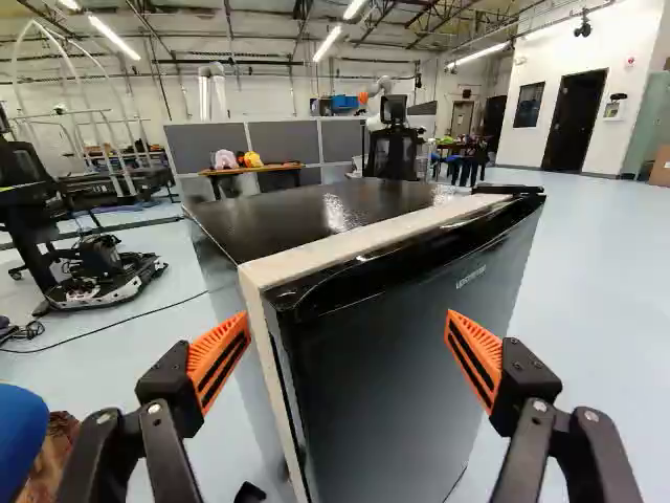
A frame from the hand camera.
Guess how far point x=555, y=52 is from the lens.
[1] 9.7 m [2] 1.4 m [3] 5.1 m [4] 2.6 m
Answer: 3
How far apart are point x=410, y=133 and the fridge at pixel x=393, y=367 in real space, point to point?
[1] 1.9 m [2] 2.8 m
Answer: 1
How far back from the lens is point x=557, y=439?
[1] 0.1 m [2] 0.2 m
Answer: 1
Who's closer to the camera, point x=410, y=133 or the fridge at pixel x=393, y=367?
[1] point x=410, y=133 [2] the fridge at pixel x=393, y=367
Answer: 2
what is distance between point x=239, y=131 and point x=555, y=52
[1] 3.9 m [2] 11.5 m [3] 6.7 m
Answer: 3
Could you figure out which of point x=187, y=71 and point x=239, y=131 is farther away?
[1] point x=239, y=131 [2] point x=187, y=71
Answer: 2
